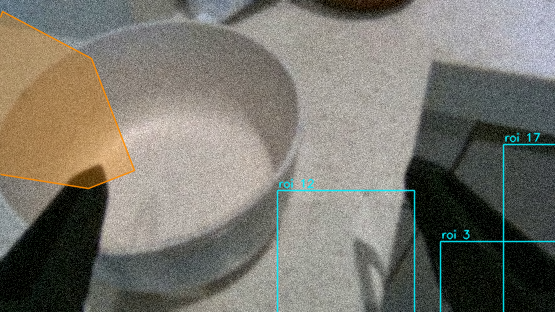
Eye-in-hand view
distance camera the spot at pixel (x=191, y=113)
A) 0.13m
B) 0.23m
B
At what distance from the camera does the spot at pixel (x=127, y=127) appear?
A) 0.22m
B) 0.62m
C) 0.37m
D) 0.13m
A
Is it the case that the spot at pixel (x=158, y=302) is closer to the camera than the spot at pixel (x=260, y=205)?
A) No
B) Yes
A
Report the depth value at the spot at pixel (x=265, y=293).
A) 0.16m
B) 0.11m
A
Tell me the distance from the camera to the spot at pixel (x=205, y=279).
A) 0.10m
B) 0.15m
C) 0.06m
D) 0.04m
B
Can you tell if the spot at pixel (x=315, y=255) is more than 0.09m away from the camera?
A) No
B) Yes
B
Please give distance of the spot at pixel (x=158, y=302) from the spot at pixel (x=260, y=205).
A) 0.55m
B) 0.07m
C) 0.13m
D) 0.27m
B
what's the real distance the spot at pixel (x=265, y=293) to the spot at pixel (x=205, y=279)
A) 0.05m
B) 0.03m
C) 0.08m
B
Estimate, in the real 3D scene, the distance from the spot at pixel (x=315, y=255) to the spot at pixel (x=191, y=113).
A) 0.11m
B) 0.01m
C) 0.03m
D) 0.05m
A
